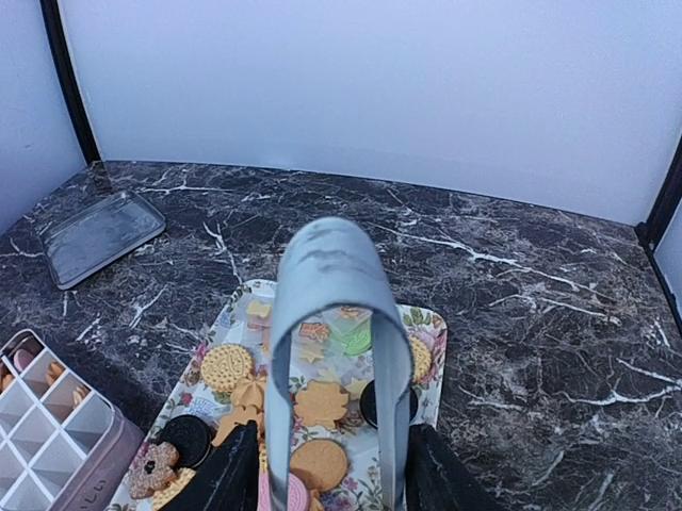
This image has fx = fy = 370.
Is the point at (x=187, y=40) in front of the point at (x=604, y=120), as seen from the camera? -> no
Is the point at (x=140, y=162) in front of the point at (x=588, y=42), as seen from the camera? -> no
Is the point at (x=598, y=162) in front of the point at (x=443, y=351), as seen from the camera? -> no
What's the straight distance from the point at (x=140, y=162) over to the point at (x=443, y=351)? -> 69.4 centimetres
